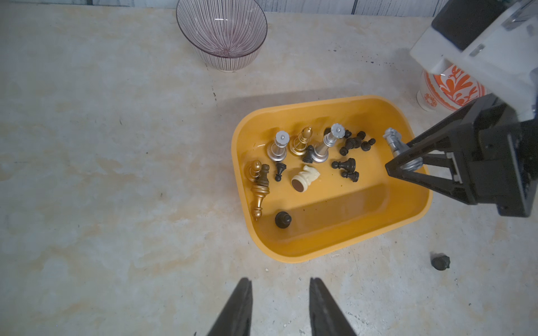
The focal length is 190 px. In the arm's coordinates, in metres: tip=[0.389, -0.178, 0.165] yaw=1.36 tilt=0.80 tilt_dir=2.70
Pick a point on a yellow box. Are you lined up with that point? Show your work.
Yellow box: at (342, 211)
Where the gripper would land, going straight down: (246, 256)
Error right in the image ≈ 0.135 m
Error up in the image ≈ 0.053 m
Image right, in the arm's axes = (cos(yaw), sin(yaw)) = (cos(1.36), sin(1.36)) = (0.209, 0.978)
Image up, in the arm's axes = (-sin(yaw), cos(yaw)) = (-0.978, 0.209)
Move = error right × image right + error up × image up = 0.135 × (0.209, 0.978) + 0.053 × (-0.978, 0.209) = (-0.024, 0.143) m
Goal = tip + move = (0.389, -0.178) + (-0.024, 0.143) = (0.365, -0.035) m
Length of the move = √((-0.024)² + 0.143²) = 0.145 m
Lined up (within 0.02 m)? 0.145 ≥ 0.02, so no
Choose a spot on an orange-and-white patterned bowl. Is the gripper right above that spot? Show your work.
Orange-and-white patterned bowl: at (440, 91)
Where the gripper would land, going straight down: (246, 256)
Error right in the image ≈ 0.293 m
Error up in the image ≈ 0.229 m
Image right, in the arm's axes = (cos(yaw), sin(yaw)) = (cos(1.36), sin(1.36)) = (0.209, 0.978)
Image up, in the arm's axes = (-sin(yaw), cos(yaw)) = (-0.978, 0.209)
Move = error right × image right + error up × image up = 0.293 × (0.209, 0.978) + 0.229 × (-0.978, 0.209) = (-0.163, 0.334) m
Goal = tip + move = (0.389, -0.178) + (-0.163, 0.334) = (0.226, 0.156) m
Length of the move = √((-0.163)² + 0.334²) = 0.372 m
Lined up (within 0.02 m)? 0.372 ≥ 0.02, so no
